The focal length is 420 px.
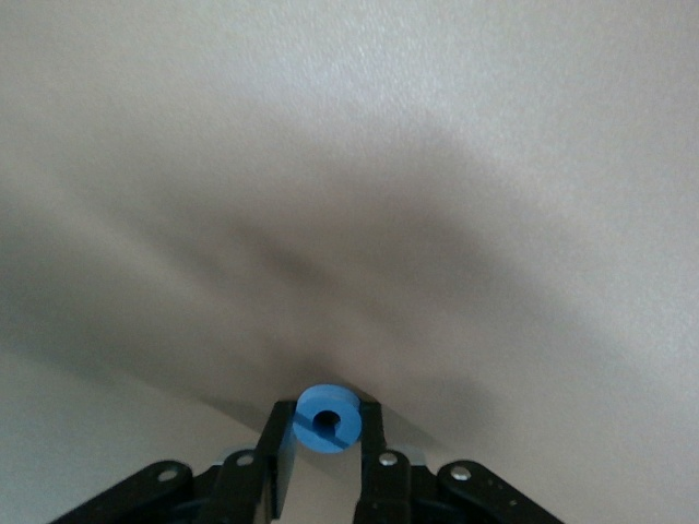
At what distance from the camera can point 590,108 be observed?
0.406ft

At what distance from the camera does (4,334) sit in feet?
0.500

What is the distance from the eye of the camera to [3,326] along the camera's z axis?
152 mm

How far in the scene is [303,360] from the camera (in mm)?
152

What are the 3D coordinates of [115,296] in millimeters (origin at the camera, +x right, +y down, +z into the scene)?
(-83, 10, 147)

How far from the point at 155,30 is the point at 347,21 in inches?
2.19

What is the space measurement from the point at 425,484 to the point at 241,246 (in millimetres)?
90

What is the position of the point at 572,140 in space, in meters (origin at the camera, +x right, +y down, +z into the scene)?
(0.066, -0.038, 0.126)

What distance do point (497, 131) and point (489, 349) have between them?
2.87 inches

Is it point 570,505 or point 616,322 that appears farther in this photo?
point 570,505

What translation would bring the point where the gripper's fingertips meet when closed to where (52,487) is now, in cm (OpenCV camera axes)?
(-11.3, 2.9, 0.9)

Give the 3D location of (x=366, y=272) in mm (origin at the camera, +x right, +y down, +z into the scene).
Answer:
(4, 2, 141)

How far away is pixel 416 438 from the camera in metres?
0.160

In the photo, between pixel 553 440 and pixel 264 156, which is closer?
pixel 264 156

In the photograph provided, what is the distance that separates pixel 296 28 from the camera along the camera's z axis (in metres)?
0.120

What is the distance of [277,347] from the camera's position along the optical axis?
15.0 centimetres

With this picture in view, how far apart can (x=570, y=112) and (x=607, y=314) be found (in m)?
0.068

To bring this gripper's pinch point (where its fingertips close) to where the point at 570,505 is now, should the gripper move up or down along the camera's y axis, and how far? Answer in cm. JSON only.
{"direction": "down", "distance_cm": 3.3}

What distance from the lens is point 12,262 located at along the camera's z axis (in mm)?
144

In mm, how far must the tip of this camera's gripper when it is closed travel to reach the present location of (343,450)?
16

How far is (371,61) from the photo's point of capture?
12.2 centimetres

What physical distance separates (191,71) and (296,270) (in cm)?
6.8

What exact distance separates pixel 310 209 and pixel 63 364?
110mm

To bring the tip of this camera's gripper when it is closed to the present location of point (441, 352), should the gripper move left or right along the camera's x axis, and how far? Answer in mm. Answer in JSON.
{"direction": "right", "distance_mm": 42}

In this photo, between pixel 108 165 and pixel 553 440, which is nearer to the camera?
pixel 108 165
